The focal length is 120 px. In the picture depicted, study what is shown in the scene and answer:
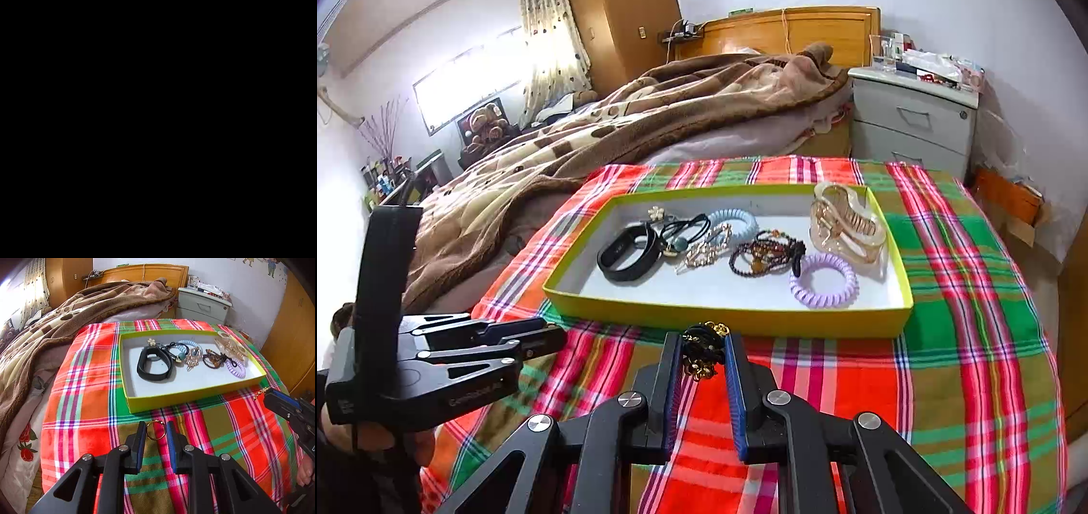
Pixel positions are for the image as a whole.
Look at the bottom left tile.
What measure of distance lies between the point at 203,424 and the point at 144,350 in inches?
5.78

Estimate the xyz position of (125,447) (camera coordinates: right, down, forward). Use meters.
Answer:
(-0.022, 0.039, 0.078)

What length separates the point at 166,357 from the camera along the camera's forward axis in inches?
7.55

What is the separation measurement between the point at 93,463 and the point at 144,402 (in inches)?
3.28

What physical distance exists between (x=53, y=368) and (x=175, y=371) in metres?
0.39

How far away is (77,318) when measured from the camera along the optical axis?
0.32 m

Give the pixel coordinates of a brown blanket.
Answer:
(59, 323)

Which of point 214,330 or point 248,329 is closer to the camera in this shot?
point 214,330

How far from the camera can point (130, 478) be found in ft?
0.34

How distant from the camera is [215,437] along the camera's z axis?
0.14 m

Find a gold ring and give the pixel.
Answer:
(156,431)

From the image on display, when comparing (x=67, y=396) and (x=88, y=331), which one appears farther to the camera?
(x=88, y=331)

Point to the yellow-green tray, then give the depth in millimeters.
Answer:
(189, 399), 153 millimeters

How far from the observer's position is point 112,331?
258 millimetres

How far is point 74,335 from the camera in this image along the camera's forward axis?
313 mm

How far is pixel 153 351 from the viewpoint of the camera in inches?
7.96

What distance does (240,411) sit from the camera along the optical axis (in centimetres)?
15.7

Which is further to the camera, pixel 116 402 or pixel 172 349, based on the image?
pixel 172 349

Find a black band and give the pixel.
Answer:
[154,364]

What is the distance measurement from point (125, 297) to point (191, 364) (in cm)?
55.3

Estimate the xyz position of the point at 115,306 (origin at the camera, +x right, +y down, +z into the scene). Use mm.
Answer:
(-180, -383, 416)

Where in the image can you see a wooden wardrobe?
(295,337)
